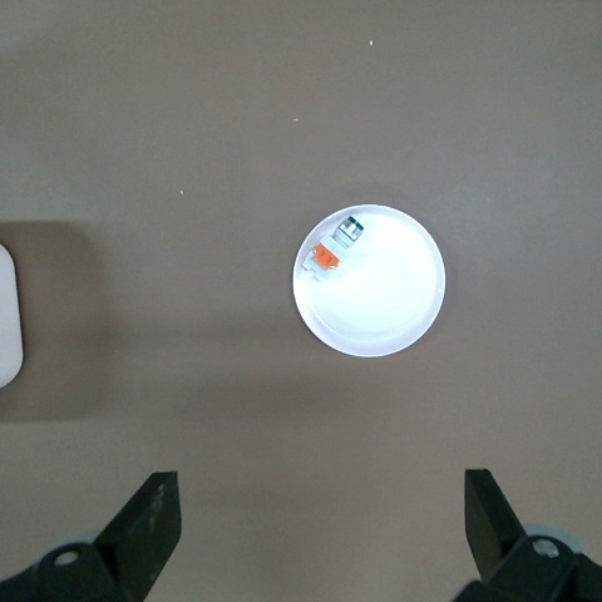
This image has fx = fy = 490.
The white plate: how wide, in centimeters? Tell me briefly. I'd estimate 18.4 cm.
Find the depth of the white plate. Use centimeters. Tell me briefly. About 60.7 cm.
